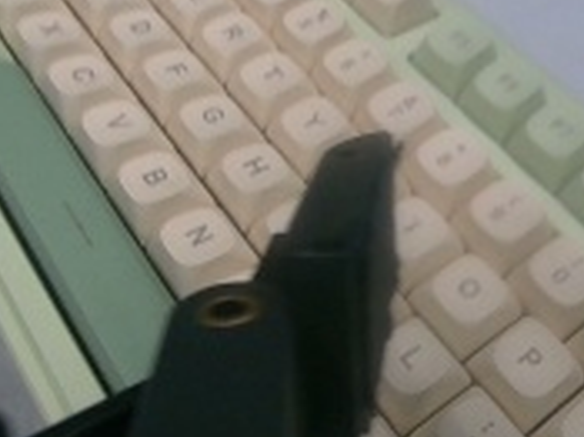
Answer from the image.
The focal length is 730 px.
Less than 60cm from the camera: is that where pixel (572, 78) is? Yes.
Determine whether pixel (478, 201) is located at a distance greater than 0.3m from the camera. No.
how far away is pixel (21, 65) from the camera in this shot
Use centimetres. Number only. 19.6
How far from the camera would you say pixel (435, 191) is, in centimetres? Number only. 16.1
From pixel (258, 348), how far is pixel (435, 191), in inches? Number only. 4.0
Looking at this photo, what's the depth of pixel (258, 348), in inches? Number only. 2.7
